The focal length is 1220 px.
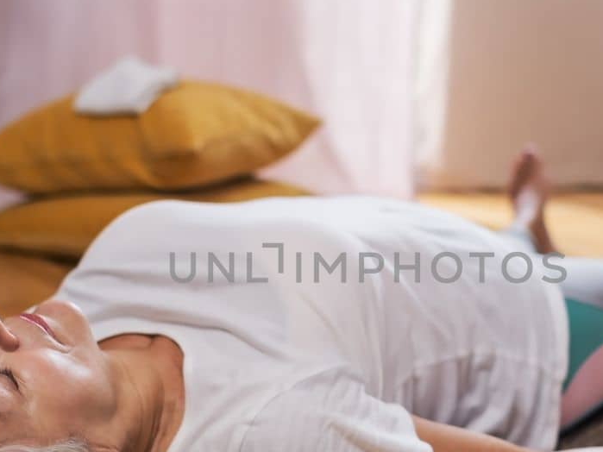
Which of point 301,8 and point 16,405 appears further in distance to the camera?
point 301,8

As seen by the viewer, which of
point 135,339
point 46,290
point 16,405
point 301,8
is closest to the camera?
point 16,405

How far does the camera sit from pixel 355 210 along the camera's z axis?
4.68 feet

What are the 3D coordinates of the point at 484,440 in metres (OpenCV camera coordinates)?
(0.17, 0.20, 1.11)

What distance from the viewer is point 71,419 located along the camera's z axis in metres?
0.97

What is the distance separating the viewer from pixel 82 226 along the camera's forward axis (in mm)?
2334

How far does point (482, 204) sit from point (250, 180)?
0.94 metres

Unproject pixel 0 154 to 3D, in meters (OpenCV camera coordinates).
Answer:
(-0.60, -0.14, 2.48)

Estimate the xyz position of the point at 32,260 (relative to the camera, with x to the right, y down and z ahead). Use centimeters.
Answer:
(-52, 7, 241)

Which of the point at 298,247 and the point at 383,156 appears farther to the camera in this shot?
the point at 383,156

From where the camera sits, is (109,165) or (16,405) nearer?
(16,405)

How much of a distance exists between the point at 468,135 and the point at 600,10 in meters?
0.61

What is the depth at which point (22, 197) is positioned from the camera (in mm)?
2792

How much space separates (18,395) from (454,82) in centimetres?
258

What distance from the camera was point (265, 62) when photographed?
3007 mm

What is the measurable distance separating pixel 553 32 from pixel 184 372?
269cm

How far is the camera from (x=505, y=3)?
342 cm

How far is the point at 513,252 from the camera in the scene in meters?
1.44

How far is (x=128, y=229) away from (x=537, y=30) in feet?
7.89

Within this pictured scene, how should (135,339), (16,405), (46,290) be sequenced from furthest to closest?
(46,290)
(135,339)
(16,405)

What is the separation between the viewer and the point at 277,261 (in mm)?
1196

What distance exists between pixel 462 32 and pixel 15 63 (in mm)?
1251

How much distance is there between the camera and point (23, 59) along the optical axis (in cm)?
278
